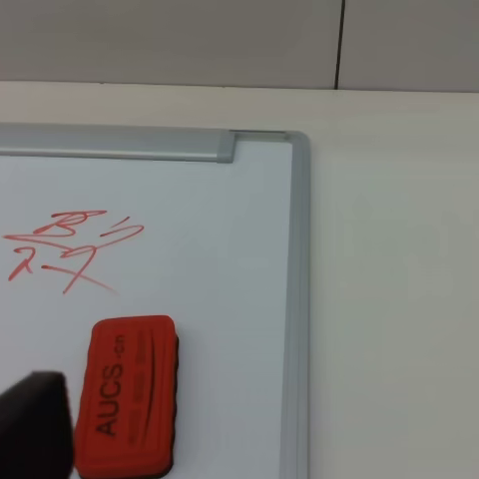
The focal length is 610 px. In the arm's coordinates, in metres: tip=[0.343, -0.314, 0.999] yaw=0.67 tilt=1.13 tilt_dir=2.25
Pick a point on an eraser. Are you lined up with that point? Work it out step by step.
Eraser: at (125, 394)
Spot straight below the gripper: below the picture
Offset right in the picture ≈ -0.095 m
Offset up in the picture ≈ 0.130 m
Picture right, in the arm's axes = (cos(yaw), sin(yaw)) = (cos(0.67), sin(0.67)) = (0.784, 0.621)
Picture up, in the arm's axes = (-sin(yaw), cos(yaw)) = (-0.621, 0.784)
Move = offset right × picture right + offset up × picture up = -0.095 × (0.784, 0.621) + 0.130 × (-0.621, 0.784) = (-0.155, 0.043) m
Goal = tip + move = (0.343, -0.314) + (-0.155, 0.043) = (0.188, -0.271) m
Length of the move = √((-0.155)² + 0.043²) = 0.161 m
Lined up (within 0.02 m)? 0.161 ≥ 0.02, so no
